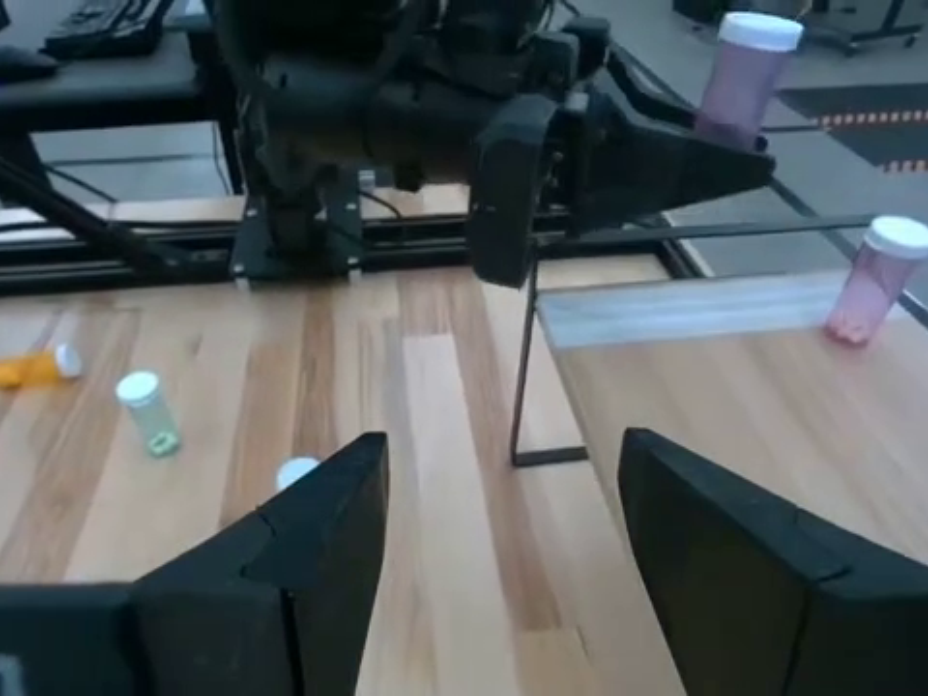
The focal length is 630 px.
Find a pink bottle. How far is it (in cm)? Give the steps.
Position in the image: (898, 242)
Edges: (833, 339), (912, 221)
Size in the image = √((912 - 833)² + (339 - 221)²) = 142 px
Physical size ≈ 6.4 cm
Depth = focal length · physical size / size in the image = 630 · 6.4 / 142 = 28.4 cm
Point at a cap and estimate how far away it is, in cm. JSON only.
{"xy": [138, 385], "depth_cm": 41.4}
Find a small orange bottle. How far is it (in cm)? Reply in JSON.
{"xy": [43, 368], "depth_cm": 49.4}
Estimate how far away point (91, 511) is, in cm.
41.0
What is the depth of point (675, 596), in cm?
8.4
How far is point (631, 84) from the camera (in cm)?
25.9
